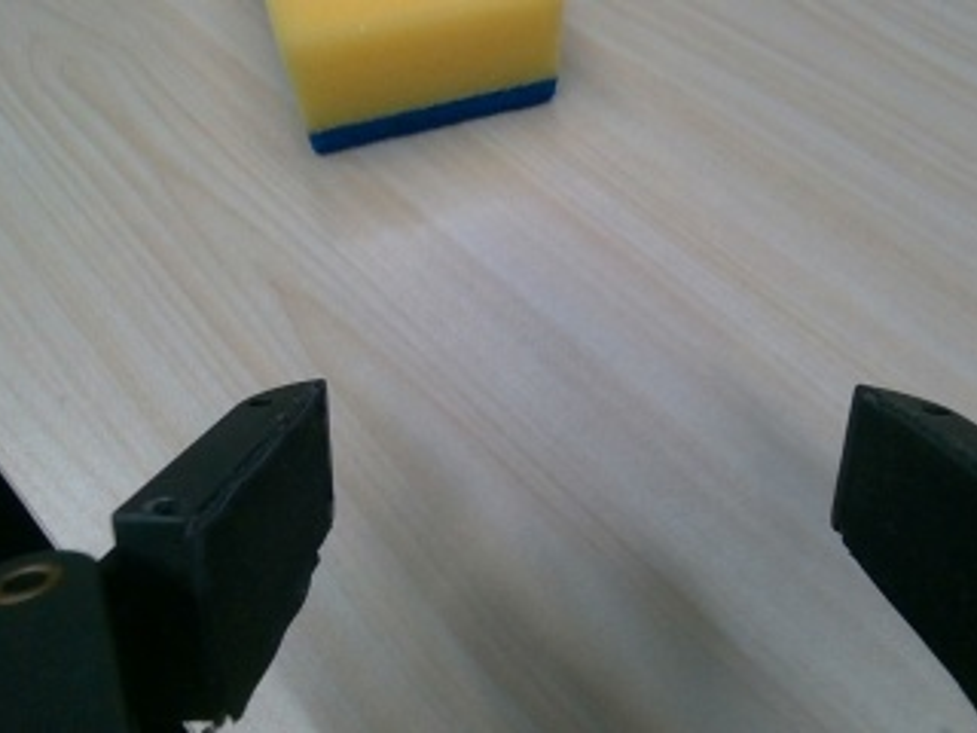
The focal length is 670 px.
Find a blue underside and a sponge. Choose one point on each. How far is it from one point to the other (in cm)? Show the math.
Blue underside: at (517, 99), depth ≈ 18.1 cm
Sponge: at (404, 68), depth ≈ 16.0 cm
Offset in the image plane ≈ 2.7 cm
Depth offset = 18.1 - 16.0 = 2.1 cm
Total distance = √(offset in the image plane² + depth offset²) = √(2.7² + 2.1²) = 3.4 cm
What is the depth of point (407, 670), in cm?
12.4
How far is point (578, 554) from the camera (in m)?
0.134
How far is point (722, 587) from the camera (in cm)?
13.1
